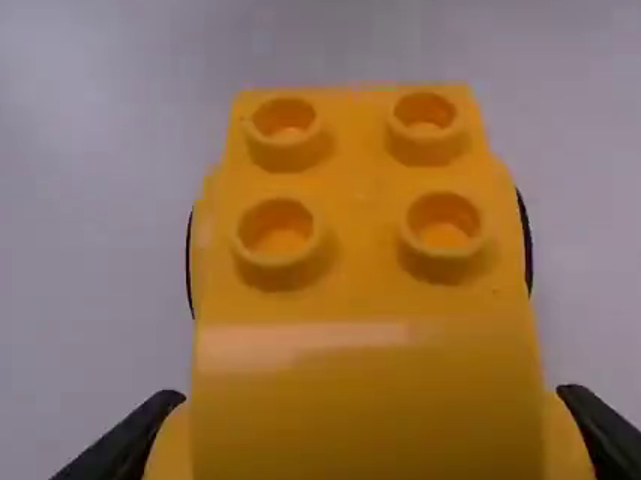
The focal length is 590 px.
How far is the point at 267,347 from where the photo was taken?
66 millimetres

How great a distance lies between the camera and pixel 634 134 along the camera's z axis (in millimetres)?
146

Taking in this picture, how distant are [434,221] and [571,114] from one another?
0.339 feet

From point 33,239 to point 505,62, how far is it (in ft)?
0.461

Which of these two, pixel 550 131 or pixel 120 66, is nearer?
pixel 550 131

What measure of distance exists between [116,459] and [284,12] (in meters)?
0.168

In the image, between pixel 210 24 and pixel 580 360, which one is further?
pixel 210 24

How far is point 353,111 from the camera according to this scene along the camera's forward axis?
0.082m

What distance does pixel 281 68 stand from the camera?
186 mm

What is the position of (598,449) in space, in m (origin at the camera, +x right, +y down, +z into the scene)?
(0.035, 0.027, 0.073)

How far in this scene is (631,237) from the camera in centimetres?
12.8

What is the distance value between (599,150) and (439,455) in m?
0.111

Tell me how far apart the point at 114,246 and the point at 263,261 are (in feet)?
0.305

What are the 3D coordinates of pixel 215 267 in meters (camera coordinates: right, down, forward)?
(-0.012, 0.003, 0.072)

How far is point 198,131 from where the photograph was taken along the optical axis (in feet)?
0.568

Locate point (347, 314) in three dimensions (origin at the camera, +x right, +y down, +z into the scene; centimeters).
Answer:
(0.3, 0.8, 6.7)

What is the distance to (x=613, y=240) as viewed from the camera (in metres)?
0.128

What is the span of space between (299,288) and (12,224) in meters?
0.121

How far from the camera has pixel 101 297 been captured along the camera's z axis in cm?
14.2

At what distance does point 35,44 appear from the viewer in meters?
0.216

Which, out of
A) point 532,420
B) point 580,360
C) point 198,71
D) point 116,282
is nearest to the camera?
point 532,420

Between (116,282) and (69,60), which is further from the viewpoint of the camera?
(69,60)

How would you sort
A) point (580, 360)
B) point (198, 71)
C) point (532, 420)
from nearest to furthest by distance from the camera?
point (532, 420) → point (580, 360) → point (198, 71)
